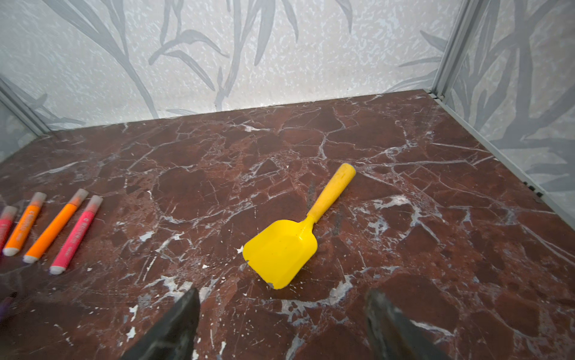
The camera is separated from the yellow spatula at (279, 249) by 10 inches.
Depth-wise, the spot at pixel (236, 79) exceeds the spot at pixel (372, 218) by 11 inches.
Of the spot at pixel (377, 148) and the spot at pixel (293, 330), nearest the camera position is the spot at pixel (293, 330).
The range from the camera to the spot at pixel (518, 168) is 14 inches.
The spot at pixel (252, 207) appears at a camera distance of 13 inches.
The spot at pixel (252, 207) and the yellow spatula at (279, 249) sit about 4 inches from each other.
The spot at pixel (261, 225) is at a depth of 12 inches.
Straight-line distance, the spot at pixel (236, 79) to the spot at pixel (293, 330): 21 inches.
